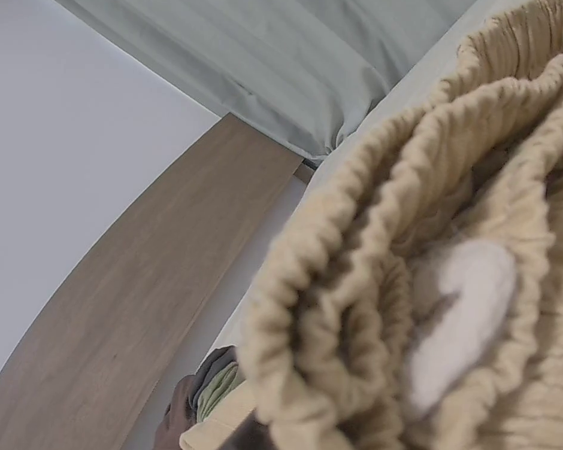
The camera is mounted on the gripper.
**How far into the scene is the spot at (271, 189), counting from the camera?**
122.3 centimeters

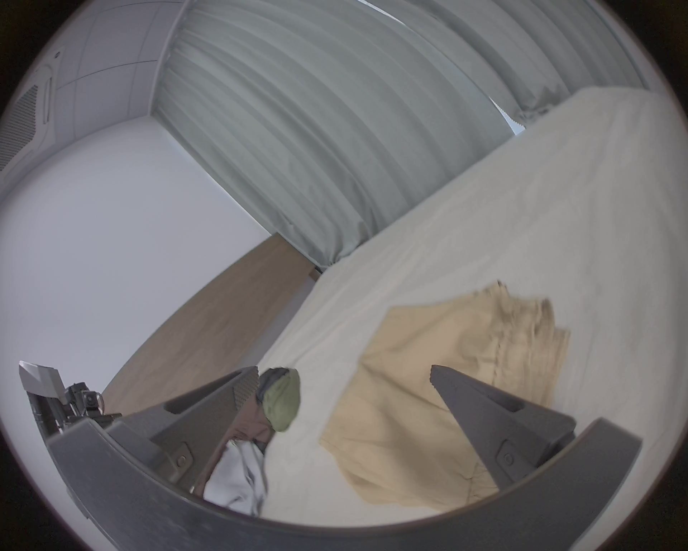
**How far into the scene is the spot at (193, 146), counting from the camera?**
105.3 centimeters

